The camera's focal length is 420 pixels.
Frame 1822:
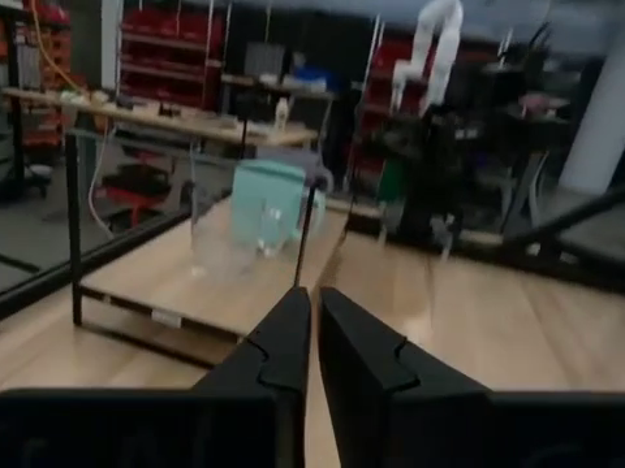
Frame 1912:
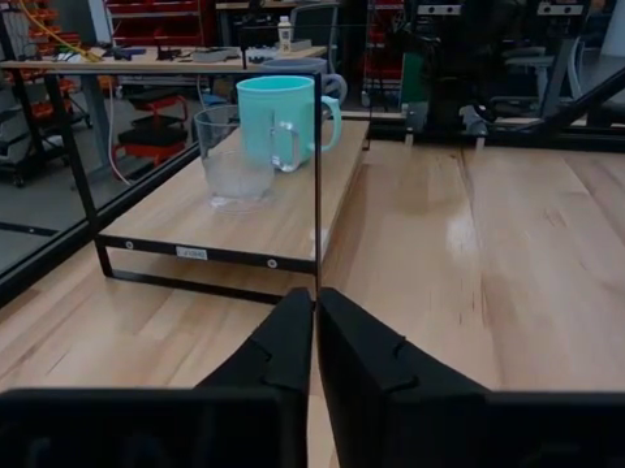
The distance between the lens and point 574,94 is 232 centimeters.
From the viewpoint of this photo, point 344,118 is 72 centimeters away.
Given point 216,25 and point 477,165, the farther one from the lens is point 216,25.
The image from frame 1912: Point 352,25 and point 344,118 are 262 centimeters apart.
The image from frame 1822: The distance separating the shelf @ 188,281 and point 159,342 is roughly 7 centimeters.
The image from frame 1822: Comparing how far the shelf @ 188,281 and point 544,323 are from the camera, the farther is point 544,323.
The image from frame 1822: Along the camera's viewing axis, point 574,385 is 45 centimeters out.
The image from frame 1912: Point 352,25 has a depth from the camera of 300 centimeters.
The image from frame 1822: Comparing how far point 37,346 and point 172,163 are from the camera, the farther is point 172,163.
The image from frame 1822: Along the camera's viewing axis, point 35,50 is 248 centimeters out.
